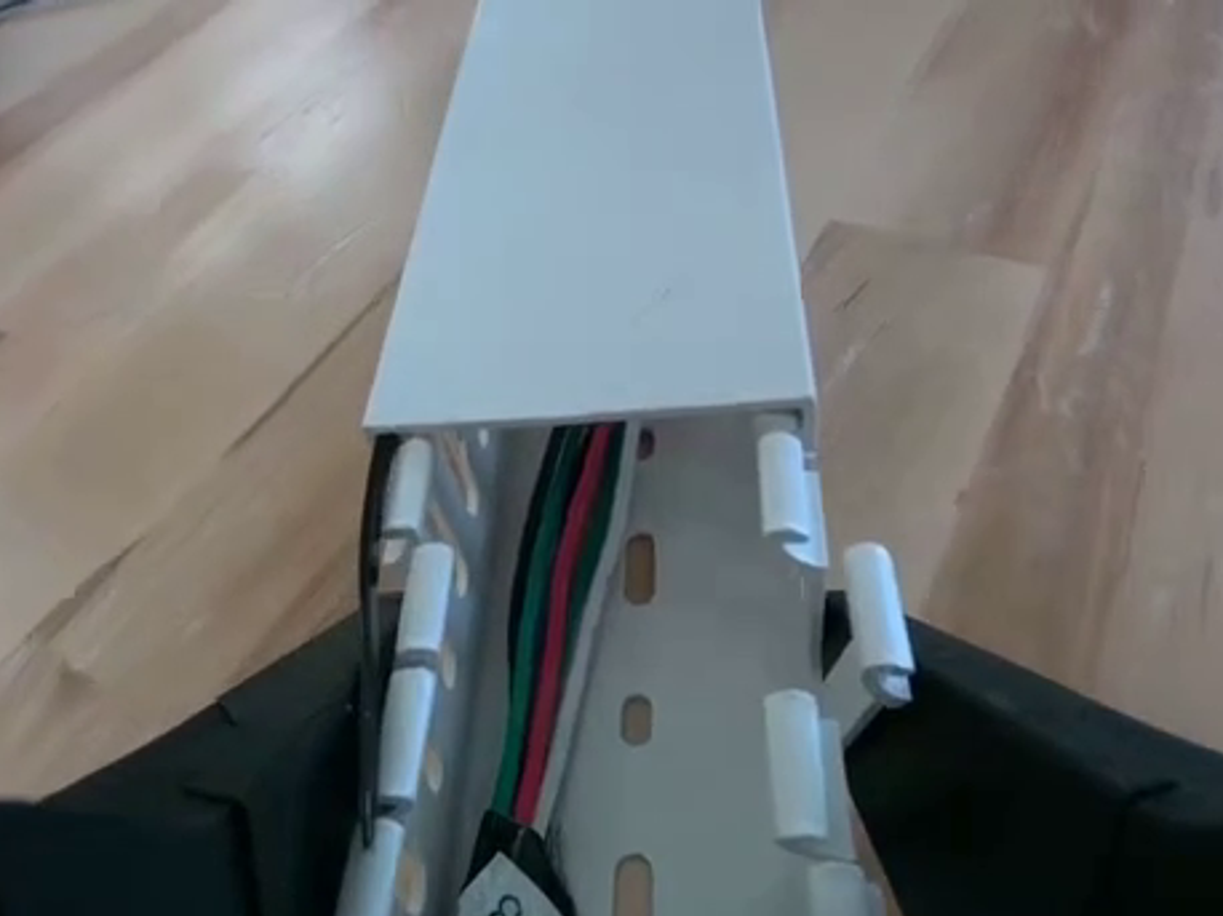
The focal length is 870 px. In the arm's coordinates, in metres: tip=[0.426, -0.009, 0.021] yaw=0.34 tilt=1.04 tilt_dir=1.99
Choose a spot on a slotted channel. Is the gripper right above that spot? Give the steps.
Slotted channel: pixel (692, 775)
Going straight down, the gripper lands at: (640, 702)
Error right in the picture ~ 0.006 m
Error up in the picture ~ -0.011 m
Picture right, in the arm's axes = (cos(yaw), sin(yaw)) = (cos(0.34), sin(0.34)) = (0.943, 0.333)
Picture up, in the arm's axes = (-sin(yaw), cos(yaw)) = (-0.333, 0.943)
Move = error right * picture right + error up * picture up = 0.006 * (0.943, 0.333) + (-0.011) * (-0.333, 0.943) = (0.009, -0.008) m
Target = tip + move = (0.426, -0.009) + (0.009, -0.008) = (0.435, -0.017) m
Distance to move = sqrt(0.009**2 + (-0.008)**2) = 0.012 m
Lined up (within 0.02 m)? 0.012 < 0.02, so yes
